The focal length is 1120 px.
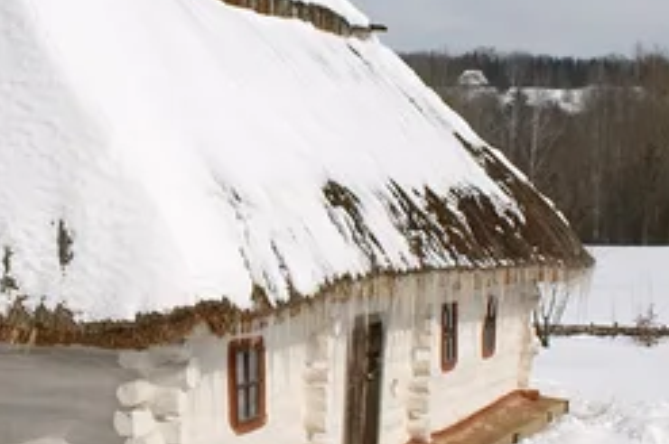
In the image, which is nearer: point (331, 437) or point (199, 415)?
point (199, 415)

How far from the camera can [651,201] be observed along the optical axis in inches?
2318

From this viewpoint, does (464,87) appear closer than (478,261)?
No

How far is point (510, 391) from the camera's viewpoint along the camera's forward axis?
58.2 feet

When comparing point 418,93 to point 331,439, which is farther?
point 418,93

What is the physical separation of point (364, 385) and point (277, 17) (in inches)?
212

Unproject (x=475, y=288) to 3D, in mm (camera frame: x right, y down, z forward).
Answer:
(1785, 841, 14507)

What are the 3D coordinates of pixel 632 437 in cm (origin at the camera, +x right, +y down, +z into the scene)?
(413, 299, 1609)

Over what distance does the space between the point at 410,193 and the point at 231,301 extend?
5161mm

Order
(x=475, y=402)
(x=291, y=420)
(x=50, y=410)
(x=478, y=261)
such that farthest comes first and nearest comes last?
1. (x=475, y=402)
2. (x=478, y=261)
3. (x=291, y=420)
4. (x=50, y=410)

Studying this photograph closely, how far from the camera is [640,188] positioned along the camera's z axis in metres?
59.6

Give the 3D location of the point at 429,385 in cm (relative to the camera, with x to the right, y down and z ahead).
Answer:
(113, 197, 1373)

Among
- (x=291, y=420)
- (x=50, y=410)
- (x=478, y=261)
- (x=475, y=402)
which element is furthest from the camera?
(x=475, y=402)

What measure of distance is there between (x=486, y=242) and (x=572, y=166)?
48.6 metres

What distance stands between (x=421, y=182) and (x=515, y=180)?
15.9ft

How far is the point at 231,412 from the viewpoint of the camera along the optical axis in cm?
933

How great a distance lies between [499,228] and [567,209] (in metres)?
45.4

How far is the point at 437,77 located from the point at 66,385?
6281 centimetres

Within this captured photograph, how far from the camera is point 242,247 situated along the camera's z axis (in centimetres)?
864

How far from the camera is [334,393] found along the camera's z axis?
1109 cm

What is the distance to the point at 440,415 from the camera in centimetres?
1460

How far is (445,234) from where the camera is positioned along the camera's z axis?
12887mm

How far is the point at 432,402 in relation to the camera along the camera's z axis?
1415 centimetres
